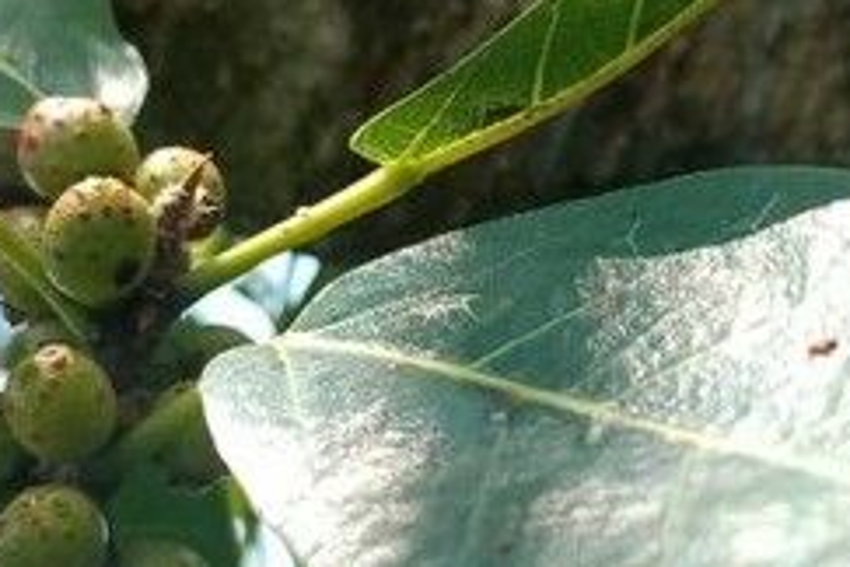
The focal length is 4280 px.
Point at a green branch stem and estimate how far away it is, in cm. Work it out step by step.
Position in the image: (306, 225)
Edges: (180, 288), (435, 166)
Span in pixels = sqrt((435 - 180)^2 + (288 - 166)^2) = 283 px
Physical span: about 2.5 cm
Distance from the camera = focal length * physical span / span in pixels = 4280 * 2.5 / 283 = 37.8 cm
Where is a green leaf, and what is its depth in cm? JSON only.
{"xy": [743, 428], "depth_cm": 31.3}
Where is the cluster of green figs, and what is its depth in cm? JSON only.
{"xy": [71, 390], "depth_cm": 35.1}
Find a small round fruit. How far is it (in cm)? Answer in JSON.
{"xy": [47, 544], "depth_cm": 34.6}
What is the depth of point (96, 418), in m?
0.354
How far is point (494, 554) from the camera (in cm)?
31.2
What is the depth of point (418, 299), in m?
0.352
